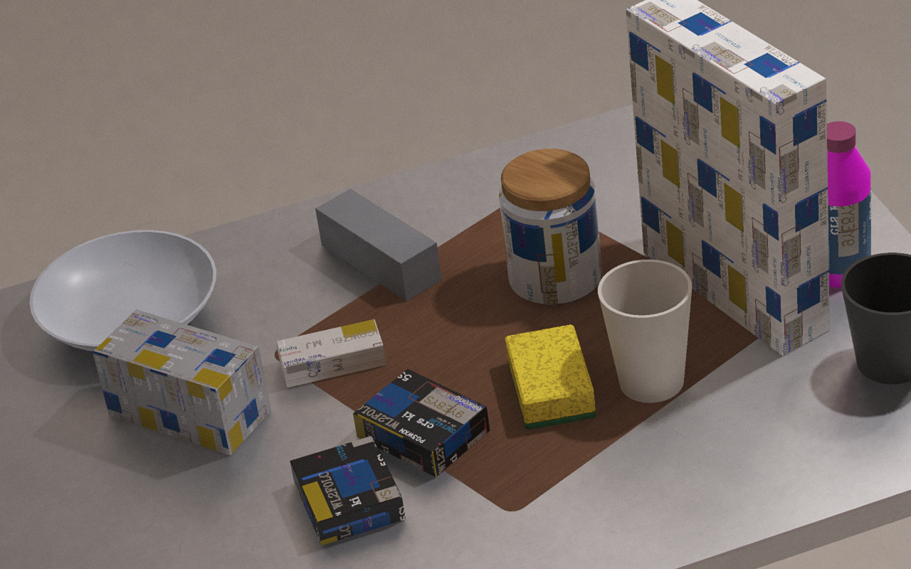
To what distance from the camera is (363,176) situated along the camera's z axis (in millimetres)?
3722

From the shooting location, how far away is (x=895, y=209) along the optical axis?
3510mm

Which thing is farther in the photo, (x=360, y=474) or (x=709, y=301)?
(x=709, y=301)

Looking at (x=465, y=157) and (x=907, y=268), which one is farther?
(x=465, y=157)

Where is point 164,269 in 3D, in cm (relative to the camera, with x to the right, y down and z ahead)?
(-27.6, -1.4, 227.4)

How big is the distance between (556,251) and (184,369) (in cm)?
35.0

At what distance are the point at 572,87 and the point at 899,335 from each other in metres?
1.894

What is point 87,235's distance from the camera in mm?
3677

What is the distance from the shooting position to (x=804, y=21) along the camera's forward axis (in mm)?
3939

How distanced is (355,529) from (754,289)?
16.23 inches

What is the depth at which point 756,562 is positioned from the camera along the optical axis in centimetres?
193.0

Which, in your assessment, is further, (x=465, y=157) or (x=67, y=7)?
(x=67, y=7)

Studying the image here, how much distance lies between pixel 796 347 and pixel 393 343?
0.360 metres

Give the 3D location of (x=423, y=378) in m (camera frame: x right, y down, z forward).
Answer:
(-0.027, 0.082, 2.078)

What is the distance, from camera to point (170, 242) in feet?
7.469

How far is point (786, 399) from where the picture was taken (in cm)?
205.1

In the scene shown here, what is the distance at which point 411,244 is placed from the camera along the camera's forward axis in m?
2.209

